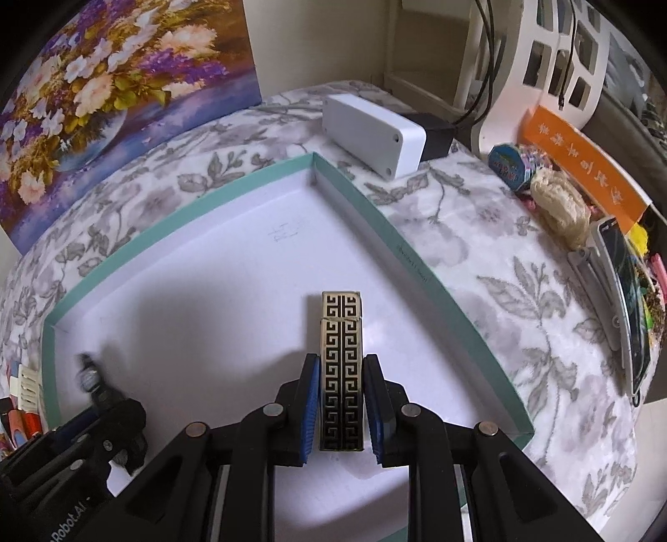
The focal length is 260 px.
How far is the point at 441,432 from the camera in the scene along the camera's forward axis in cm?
6.5

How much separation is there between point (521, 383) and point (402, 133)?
191 millimetres

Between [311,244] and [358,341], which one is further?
[311,244]

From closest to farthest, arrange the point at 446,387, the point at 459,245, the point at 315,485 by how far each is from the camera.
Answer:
the point at 315,485 < the point at 446,387 < the point at 459,245

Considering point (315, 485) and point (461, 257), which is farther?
point (461, 257)

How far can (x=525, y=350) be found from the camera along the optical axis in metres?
0.134

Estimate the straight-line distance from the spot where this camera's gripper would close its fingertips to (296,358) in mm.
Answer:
24

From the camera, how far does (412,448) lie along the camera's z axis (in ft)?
0.215

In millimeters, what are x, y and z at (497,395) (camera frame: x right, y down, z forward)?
(83, 52, 107)

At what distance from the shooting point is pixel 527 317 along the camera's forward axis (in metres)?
0.144

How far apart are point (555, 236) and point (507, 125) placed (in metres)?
0.163

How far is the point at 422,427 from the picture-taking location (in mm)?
68

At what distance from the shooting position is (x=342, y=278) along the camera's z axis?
0.513 ft

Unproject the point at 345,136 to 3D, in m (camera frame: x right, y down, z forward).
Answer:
(0.007, -0.150, 0.210)

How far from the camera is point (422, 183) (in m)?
0.201

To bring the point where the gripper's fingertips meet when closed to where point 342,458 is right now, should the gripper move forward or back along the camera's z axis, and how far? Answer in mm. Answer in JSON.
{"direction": "back", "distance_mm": 19}

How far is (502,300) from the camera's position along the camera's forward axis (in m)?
0.150

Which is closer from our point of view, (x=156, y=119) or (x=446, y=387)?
(x=446, y=387)

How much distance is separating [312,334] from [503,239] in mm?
167

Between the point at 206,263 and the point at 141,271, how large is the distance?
65mm

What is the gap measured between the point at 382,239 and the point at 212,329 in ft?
0.383

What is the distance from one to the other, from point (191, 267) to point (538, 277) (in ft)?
0.868

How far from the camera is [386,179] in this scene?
20.1 cm

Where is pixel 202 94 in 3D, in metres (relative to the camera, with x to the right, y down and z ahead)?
(-0.190, -0.281, 0.239)

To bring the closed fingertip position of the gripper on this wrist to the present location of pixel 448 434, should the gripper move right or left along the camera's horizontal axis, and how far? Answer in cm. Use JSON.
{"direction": "right", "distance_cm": 3.5}

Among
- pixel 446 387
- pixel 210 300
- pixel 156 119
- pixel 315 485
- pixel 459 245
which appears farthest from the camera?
pixel 156 119

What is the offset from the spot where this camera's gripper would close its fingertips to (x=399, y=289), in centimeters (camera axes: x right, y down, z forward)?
(3.6, -3.9, 2.1)
